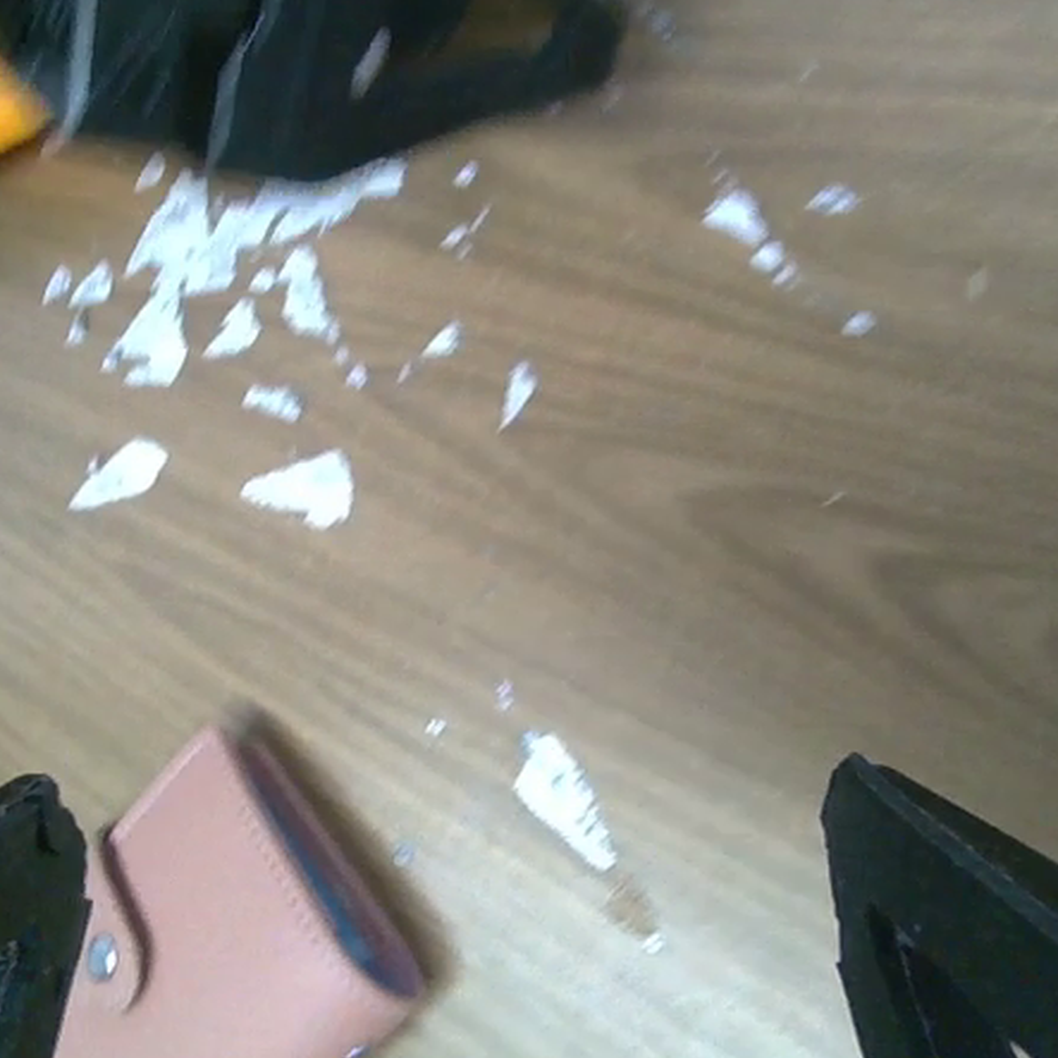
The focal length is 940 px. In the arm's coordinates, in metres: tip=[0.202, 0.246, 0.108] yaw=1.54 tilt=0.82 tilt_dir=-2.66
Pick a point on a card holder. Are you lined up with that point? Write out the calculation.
Card holder: pixel (242, 954)
Going straight down, the gripper lands at: (693, 775)
Offset right in the picture ~ -0.094 m
Offset up in the picture ~ -0.037 m
Picture right, in the arm's axes = (cos(yaw), sin(yaw)) = (cos(1.54), sin(1.54)) = (0.031, 1.000)
Picture up, in the arm's axes = (-sin(yaw), cos(yaw)) = (-1.000, 0.031)
Move = offset right * picture right + offset up * picture up = -0.094 * (0.031, 1.000) + (-0.037) * (-1.000, 0.031) = (0.034, -0.095) m
Goal = tip + move = (0.202, 0.246) + (0.034, -0.095) = (0.236, 0.151) m
Length of the move = sqrt(0.034**2 + (-0.095)**2) = 0.101 m
Lined up (within 0.02 m)? 0.101 >= 0.02, so no
